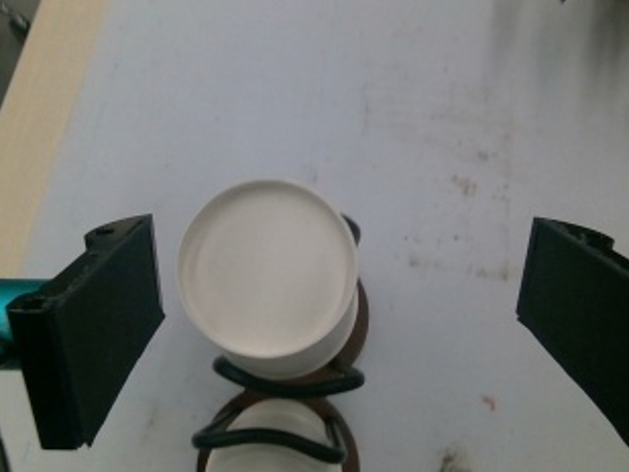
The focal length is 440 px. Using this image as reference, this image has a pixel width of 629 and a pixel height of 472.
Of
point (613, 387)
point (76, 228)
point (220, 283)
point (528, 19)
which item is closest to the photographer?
point (613, 387)

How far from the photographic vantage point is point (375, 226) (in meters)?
0.34

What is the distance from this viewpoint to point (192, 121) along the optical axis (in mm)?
360

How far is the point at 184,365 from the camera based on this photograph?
31.3 cm

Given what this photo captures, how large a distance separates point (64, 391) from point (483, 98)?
1.252ft

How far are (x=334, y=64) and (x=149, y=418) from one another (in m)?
0.31

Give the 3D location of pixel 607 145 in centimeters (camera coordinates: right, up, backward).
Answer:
(23.9, 7.4, -36.7)

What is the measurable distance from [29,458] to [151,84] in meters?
0.29

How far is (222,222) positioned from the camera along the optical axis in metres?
0.14

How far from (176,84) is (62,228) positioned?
0.489ft

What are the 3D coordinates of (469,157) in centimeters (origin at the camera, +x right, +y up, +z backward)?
(12.4, 6.3, -36.0)

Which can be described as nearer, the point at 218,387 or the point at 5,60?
the point at 218,387

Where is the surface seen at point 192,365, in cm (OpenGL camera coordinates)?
(-8.8, -9.3, -31.4)

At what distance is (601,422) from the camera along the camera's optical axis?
314mm

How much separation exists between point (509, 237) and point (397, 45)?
187mm

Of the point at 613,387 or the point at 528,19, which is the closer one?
the point at 613,387

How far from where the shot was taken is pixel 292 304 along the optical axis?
0.13m

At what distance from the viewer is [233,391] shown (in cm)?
31.1

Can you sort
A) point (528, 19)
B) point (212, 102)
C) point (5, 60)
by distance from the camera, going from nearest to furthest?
point (212, 102)
point (528, 19)
point (5, 60)

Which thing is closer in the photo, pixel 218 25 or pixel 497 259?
pixel 497 259

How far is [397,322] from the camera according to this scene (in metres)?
0.33

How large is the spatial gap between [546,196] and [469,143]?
73 mm

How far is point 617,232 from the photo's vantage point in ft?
1.14
